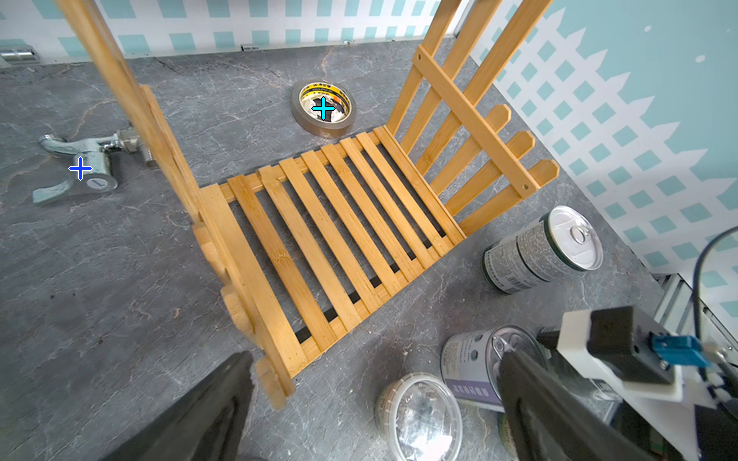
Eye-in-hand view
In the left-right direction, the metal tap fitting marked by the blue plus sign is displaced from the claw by 28.2 cm left.
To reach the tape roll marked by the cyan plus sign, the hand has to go left.
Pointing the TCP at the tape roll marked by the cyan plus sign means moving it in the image up.
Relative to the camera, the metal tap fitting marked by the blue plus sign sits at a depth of 24.8 cm.
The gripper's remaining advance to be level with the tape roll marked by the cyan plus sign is 38.5 cm.
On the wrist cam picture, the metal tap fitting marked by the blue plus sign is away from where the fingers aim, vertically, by 2.0 cm up.
